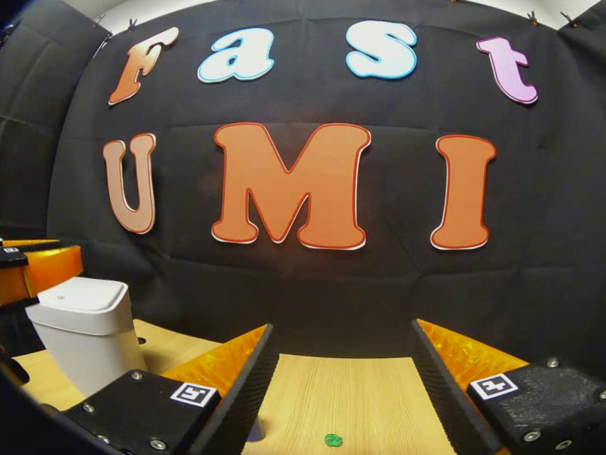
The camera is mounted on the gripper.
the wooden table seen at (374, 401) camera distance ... 0.47 m
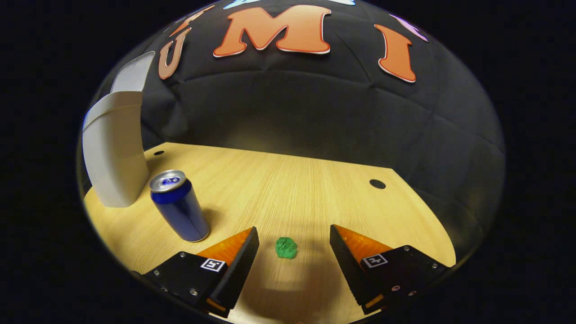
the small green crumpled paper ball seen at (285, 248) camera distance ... 0.16 m
